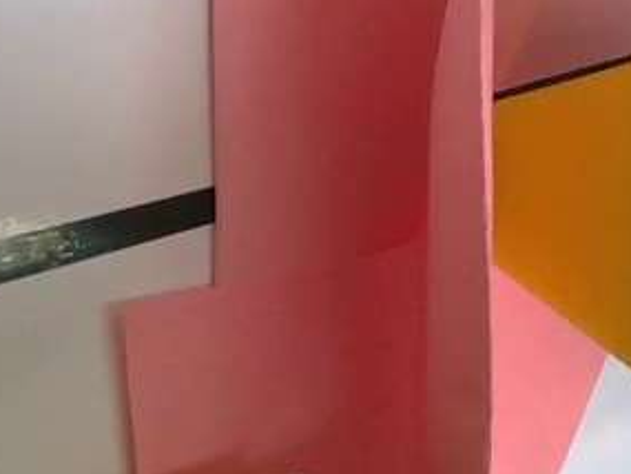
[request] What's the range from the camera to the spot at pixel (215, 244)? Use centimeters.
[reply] Approximately 10.0 cm.
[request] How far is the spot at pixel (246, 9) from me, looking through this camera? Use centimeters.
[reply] The camera is 10.3 cm from the spot at pixel (246, 9).
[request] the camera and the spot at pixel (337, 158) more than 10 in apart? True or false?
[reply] False.
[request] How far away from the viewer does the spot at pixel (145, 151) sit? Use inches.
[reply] It's about 3.7 in away.
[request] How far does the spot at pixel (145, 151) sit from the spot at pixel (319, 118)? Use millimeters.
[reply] Roughly 25 mm in a straight line.
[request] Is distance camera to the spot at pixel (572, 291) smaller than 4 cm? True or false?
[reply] False.
